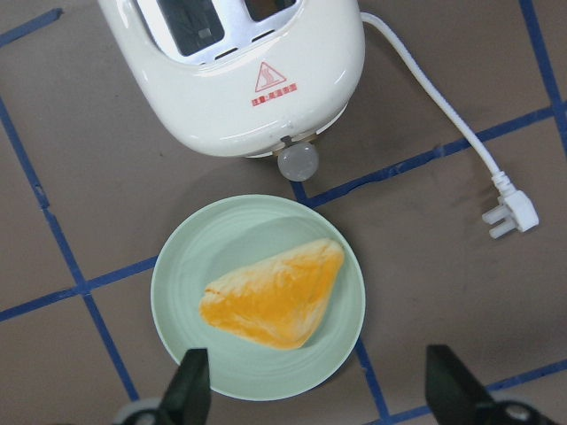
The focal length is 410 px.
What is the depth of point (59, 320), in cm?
42.1
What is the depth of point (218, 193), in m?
0.390
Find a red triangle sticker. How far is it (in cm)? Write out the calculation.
Pixel: (268, 77)
Opposite edges: (257, 76), (283, 81)
Size in pixels = √((283 − 257)² + (81 − 76)²) = 26 px
Physical size ≈ 1.4 cm
Depth = focal length × physical size / size in pixels = 410 × 1.4 / 26 = 22.1 cm
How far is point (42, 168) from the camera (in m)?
0.397
